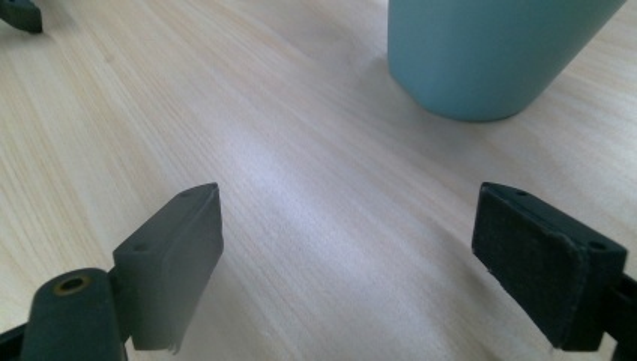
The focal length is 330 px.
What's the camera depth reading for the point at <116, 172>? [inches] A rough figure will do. 5
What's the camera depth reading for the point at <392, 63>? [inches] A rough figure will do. 6
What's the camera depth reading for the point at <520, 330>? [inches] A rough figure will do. 4
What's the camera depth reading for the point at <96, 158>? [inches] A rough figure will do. 6
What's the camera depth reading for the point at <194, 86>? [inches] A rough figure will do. 6
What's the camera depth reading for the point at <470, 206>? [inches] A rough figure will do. 5
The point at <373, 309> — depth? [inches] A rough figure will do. 4
